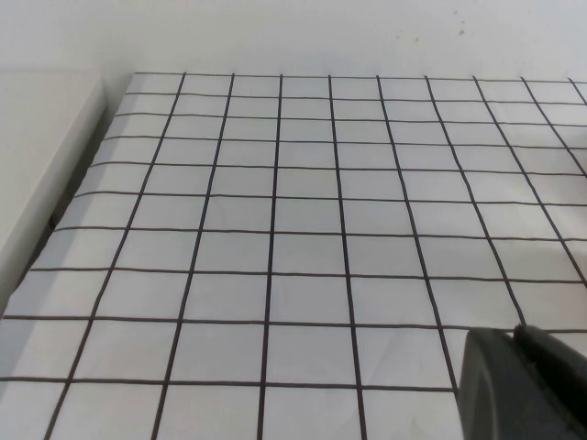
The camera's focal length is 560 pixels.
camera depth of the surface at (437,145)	553 mm
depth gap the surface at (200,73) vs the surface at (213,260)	232 mm
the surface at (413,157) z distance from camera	535 mm
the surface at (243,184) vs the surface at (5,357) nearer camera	the surface at (5,357)
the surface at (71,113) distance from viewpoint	561 mm
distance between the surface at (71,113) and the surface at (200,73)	156 mm
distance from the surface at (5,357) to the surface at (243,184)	230 mm
